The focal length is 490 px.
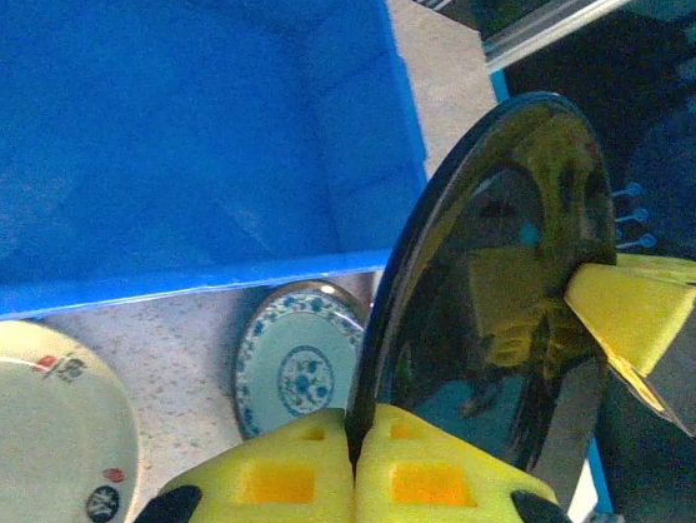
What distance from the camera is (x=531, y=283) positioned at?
168 millimetres

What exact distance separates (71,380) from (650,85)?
2.423ft

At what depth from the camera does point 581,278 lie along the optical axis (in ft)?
0.588

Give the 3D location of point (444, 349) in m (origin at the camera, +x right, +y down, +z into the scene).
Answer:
(0.028, 0.025, 0.141)

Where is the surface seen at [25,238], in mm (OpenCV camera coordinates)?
(-174, -12, 259)

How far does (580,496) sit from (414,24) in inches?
25.70

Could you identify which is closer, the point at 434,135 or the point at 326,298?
the point at 326,298

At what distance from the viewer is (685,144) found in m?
0.624

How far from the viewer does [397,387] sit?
4.93 inches

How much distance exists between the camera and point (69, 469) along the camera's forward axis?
0.254 meters

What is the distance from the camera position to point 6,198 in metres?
0.257

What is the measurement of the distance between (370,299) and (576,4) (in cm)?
54.5

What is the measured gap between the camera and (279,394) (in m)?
0.351

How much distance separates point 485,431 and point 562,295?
5.8 centimetres

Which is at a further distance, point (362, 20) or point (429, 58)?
point (429, 58)

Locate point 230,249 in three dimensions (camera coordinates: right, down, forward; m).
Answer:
(-0.084, -0.009, 0.347)

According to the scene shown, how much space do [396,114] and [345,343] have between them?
0.613ft

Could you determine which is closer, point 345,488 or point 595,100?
point 345,488

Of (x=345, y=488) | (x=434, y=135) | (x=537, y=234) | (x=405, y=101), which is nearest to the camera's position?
(x=345, y=488)

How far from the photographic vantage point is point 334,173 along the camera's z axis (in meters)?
0.412

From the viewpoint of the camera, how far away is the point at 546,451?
0.623ft

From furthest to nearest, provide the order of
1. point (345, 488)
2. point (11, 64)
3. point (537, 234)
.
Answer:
point (11, 64) > point (537, 234) > point (345, 488)

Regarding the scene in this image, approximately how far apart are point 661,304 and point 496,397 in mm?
63
